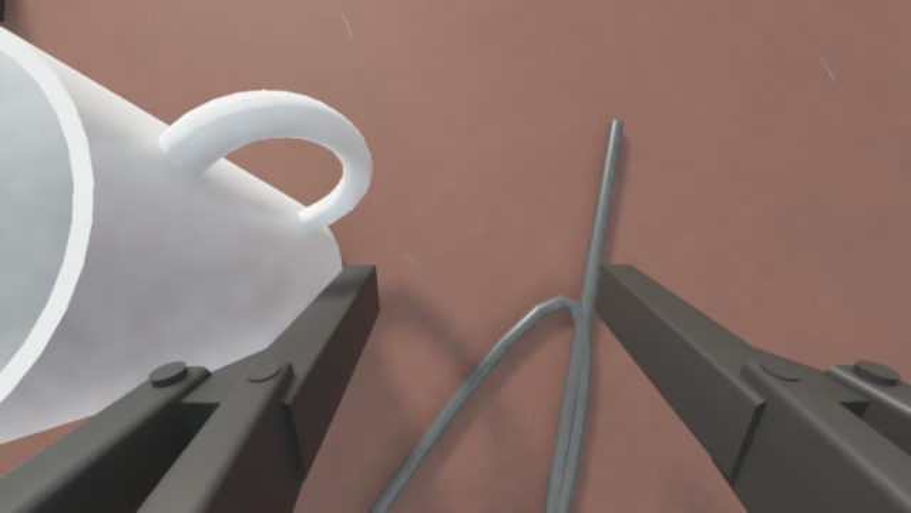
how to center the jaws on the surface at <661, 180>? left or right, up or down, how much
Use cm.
right 8.9 cm, up 2.6 cm
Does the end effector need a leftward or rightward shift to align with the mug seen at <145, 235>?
left
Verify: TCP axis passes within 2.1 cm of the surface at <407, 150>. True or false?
false
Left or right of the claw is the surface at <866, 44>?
right
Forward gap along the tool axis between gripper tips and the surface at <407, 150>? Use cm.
7.6 cm
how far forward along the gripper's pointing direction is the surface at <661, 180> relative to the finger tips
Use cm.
6.7 cm
